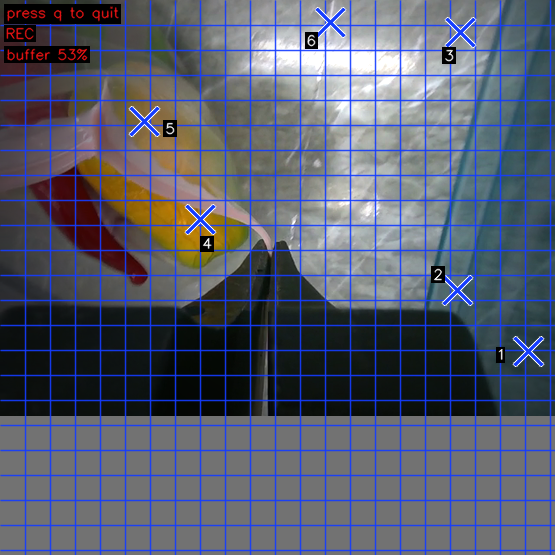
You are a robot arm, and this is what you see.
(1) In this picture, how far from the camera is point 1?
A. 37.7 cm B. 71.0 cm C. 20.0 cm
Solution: C
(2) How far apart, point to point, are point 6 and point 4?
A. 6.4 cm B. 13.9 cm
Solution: B
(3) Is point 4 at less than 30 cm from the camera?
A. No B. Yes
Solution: B
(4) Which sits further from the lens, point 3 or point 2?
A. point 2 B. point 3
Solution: A
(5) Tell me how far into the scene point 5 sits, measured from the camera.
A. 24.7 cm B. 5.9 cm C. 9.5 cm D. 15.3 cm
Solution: D
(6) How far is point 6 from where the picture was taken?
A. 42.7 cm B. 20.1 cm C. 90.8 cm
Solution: B
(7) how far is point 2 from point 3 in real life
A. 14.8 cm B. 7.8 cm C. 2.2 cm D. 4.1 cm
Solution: A
